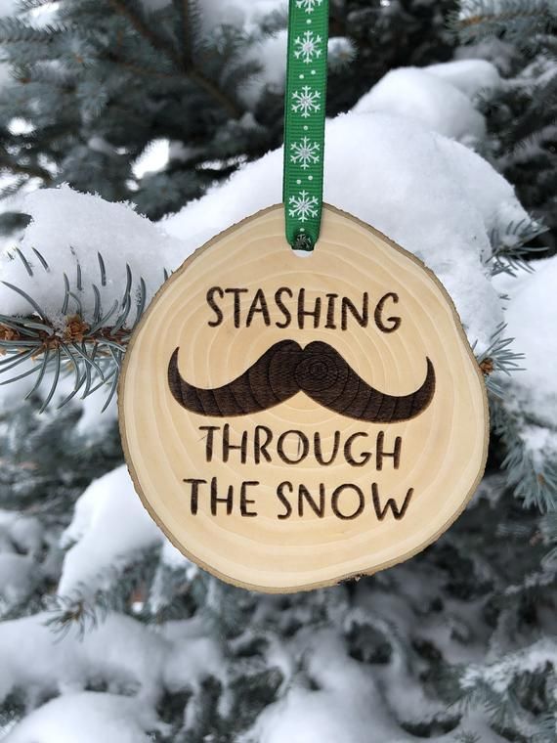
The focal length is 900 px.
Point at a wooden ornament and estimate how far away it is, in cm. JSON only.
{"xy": [301, 405], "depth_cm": 21.5}
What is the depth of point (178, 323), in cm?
21.1
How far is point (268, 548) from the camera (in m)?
0.216
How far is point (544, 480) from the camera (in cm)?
25.8
